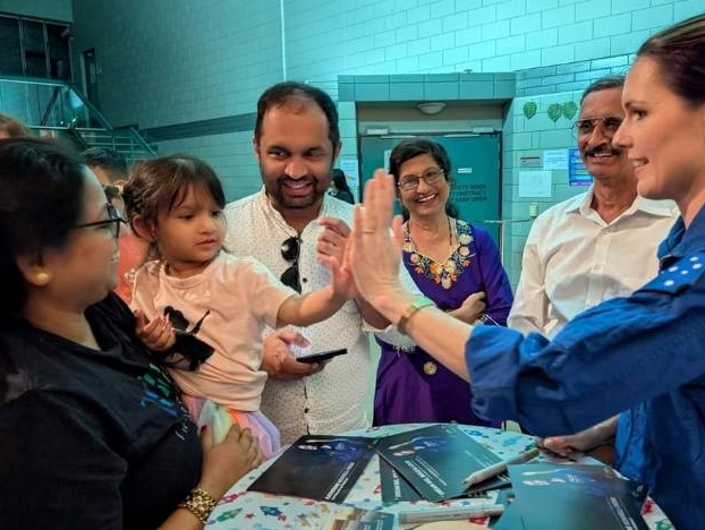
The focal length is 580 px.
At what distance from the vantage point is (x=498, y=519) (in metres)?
1.05

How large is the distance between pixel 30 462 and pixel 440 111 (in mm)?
5290

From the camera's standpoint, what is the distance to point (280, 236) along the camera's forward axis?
1.90 metres

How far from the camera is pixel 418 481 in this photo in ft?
3.90

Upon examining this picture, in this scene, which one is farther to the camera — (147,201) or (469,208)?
(469,208)

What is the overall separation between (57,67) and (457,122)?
10.9m

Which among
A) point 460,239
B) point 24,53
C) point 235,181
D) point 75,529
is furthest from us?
point 24,53

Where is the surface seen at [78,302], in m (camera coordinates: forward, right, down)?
(1.09, -0.50, 0.07)

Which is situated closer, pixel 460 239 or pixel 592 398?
pixel 592 398

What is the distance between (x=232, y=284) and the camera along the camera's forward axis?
5.35 feet

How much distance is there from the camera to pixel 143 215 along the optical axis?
1.65 m

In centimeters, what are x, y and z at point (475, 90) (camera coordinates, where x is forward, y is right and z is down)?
(550, 118, -168)

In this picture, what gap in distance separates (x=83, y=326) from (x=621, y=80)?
1841mm

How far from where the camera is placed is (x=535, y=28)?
5364 mm

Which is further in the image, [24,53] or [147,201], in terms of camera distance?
[24,53]

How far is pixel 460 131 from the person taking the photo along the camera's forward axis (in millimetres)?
5736

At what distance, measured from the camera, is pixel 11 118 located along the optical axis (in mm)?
2682

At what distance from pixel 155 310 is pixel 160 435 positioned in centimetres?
66

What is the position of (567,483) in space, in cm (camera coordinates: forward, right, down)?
(115, 44, 44)

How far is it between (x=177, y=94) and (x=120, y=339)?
9386mm

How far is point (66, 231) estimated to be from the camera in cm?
102

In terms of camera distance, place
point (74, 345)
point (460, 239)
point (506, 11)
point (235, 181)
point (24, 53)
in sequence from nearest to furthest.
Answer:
point (74, 345), point (460, 239), point (506, 11), point (235, 181), point (24, 53)

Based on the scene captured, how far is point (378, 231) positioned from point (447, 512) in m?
0.57
